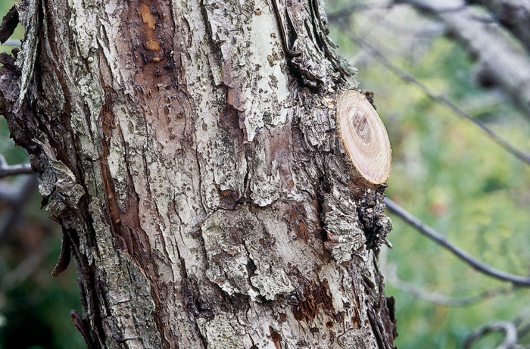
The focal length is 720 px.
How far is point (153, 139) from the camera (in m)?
0.442
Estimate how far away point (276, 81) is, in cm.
45.2
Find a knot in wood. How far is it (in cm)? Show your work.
Position in the image: (364, 137)
Edges: (347, 91), (380, 183)
Apparent size = √((380 − 347)² + (183 − 91)²) = 98 px
Physical size ≈ 6.3 cm
Distance = focal length × physical size ÷ apparent size = 720 × 6.3 ÷ 98 = 46.3 cm
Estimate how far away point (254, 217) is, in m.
0.449
